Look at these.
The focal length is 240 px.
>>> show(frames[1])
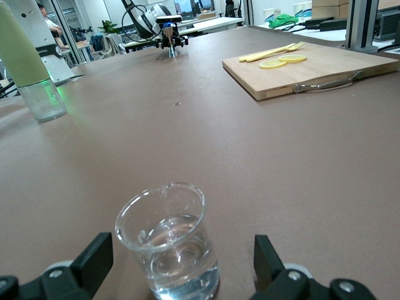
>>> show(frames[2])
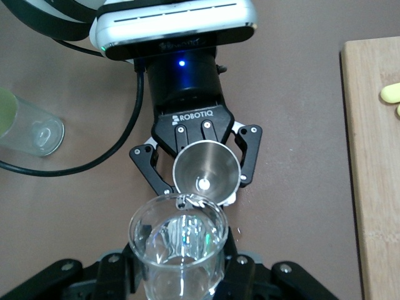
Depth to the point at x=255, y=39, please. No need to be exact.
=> 35 centimeters.
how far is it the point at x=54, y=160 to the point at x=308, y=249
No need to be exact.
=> 37 centimeters.
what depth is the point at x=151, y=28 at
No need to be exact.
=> 15 centimeters.
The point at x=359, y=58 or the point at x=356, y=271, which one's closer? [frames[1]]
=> The point at x=356, y=271.
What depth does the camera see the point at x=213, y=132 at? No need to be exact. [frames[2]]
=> 19 centimeters.
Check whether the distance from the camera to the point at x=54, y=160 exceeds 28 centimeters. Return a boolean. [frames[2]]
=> True
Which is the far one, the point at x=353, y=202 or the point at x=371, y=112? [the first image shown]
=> The point at x=371, y=112.
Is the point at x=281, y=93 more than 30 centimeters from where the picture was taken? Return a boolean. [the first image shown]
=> True
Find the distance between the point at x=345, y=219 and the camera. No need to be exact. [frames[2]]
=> 27 centimeters.
